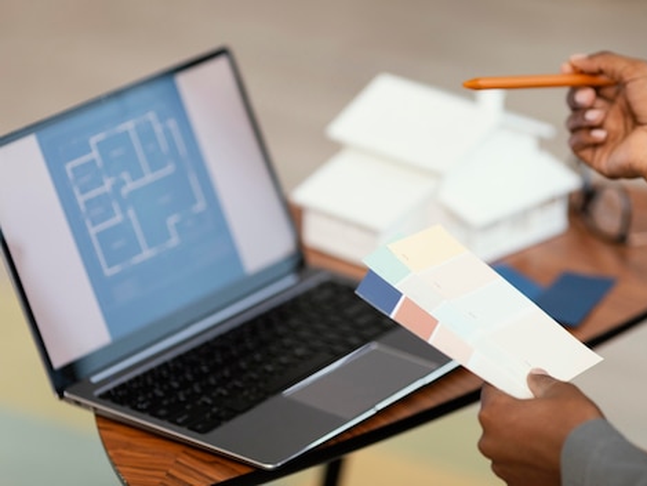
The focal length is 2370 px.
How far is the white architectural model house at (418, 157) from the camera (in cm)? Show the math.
Endpoints: (294, 189), (580, 186)
Physical size: about 25.8 cm
Size in pixels = sqrt((580 - 294)^2 + (189 - 186)^2) = 286 px
Depth = focal length * physical size / size in pixels = 2370 * 25.8 / 286 = 213.8 cm
